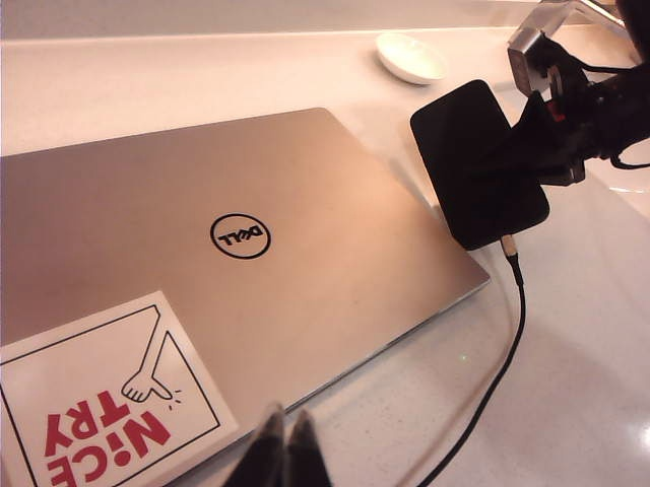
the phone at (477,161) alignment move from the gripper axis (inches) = right by 5 and down by 2
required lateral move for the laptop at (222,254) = left
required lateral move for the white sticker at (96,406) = left
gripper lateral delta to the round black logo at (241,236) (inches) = left by 2
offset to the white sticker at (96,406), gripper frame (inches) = left by 4, down by 4 and forward by 3
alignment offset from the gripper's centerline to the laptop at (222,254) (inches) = left by 2 and down by 3
